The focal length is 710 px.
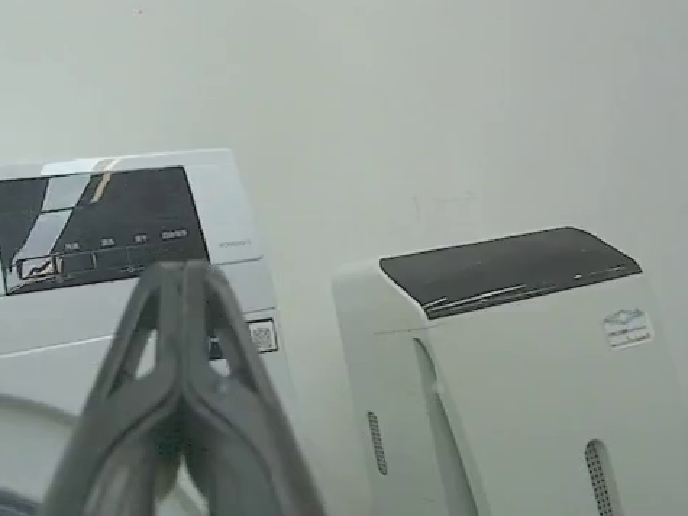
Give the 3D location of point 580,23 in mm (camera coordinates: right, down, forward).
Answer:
(459, -465, 1505)

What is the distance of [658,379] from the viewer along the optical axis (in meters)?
0.98

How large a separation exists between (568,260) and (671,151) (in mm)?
729

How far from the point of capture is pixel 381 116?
1249 millimetres

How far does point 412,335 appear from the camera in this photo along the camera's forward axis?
33.50 inches

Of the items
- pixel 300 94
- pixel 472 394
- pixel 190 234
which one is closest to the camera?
pixel 190 234

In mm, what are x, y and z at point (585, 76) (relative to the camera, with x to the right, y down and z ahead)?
(463, -356, 1489)

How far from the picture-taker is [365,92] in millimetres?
1240

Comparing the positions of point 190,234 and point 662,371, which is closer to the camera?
point 190,234

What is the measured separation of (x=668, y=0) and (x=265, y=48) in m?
0.96

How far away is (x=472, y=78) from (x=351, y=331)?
0.62m

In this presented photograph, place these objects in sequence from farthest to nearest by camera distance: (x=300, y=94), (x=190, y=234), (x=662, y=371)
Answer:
(x=300, y=94), (x=662, y=371), (x=190, y=234)

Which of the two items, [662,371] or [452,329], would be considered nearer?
[452,329]

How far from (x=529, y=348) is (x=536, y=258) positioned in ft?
0.47

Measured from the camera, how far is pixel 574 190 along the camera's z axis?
4.693 feet

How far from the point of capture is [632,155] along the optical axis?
1.52 m

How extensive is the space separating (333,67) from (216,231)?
74.4cm

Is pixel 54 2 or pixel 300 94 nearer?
pixel 54 2

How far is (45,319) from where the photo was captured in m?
0.45

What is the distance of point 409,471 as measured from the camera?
899 mm

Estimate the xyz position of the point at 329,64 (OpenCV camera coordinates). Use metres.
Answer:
(-0.028, -0.328, 1.214)

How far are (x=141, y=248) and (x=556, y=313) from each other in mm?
578

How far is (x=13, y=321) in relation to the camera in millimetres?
442
